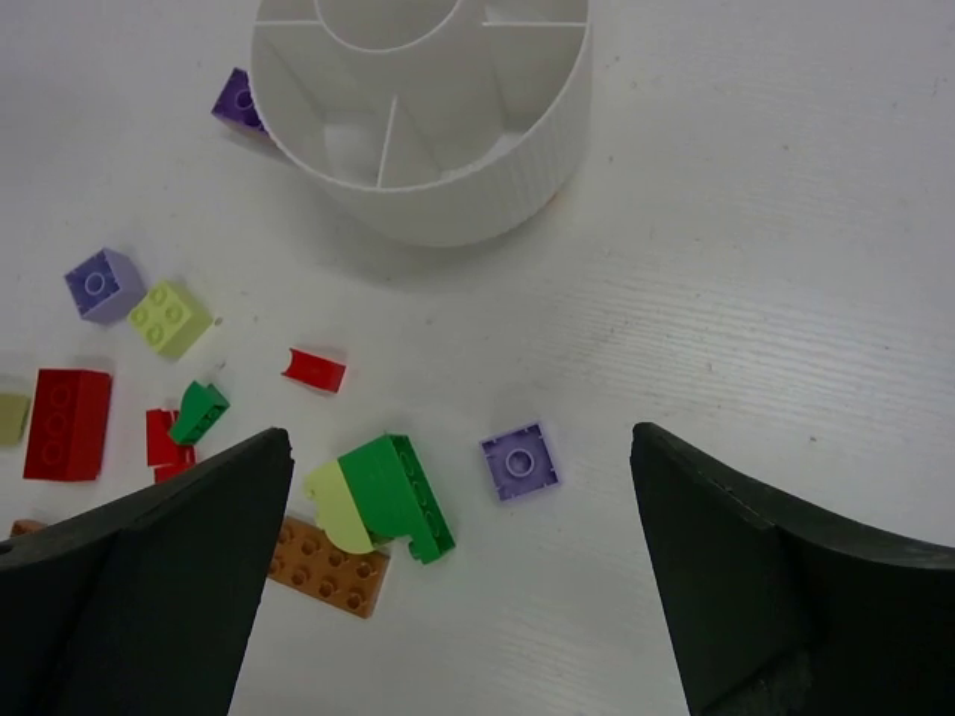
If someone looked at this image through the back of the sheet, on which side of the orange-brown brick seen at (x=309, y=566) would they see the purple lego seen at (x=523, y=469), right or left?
left
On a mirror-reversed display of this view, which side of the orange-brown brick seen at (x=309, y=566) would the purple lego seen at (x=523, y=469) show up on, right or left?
left
